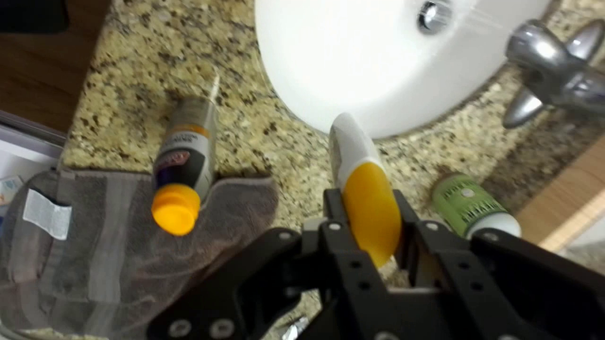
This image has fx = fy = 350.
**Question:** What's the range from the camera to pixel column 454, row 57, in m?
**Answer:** approx. 0.43 m

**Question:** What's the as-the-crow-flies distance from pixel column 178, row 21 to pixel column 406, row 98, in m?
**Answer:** approx. 0.29 m

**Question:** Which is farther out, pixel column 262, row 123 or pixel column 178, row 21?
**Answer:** pixel column 262, row 123

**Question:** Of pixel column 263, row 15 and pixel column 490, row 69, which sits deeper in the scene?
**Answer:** pixel column 490, row 69

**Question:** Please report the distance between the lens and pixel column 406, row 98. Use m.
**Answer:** approx. 0.45 m

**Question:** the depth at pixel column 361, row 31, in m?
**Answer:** approx. 0.40 m

